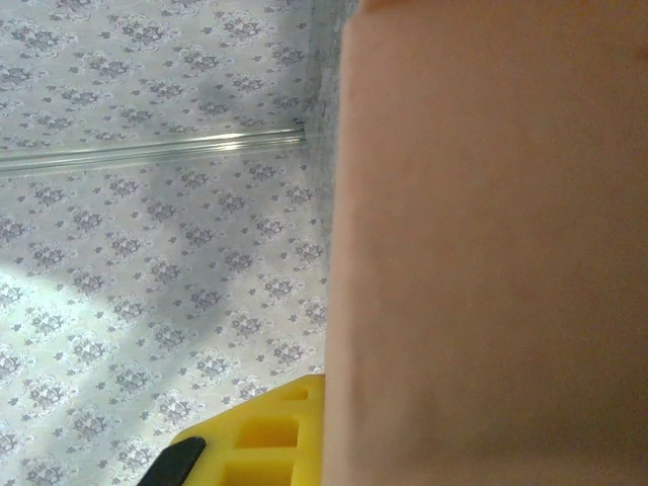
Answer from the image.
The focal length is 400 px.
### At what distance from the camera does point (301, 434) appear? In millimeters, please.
About 66 millimeters.

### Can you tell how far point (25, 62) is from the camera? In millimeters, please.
About 532 millimeters.

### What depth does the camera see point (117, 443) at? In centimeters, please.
About 61.8 centimeters.

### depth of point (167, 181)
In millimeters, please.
About 751 millimeters.

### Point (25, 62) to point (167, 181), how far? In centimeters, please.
About 27.5 centimeters.

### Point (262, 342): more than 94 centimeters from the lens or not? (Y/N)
N.

